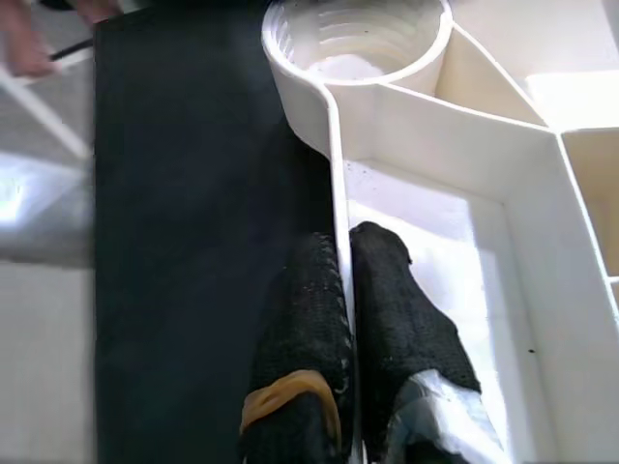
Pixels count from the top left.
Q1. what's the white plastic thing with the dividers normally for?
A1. Sorting and storing small items

Q2. Quick one: depth of the spot at (409,337) in millimeters? No need to be exact. Don't use digits.
A2. sixty millimetres

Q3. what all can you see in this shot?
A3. A white compartmented plastic organizer, two black gripper fingers, a dark surface, a pale floor and part of someone's bare feet or legs in the background.

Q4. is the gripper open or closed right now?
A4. Closed on a thin white wall

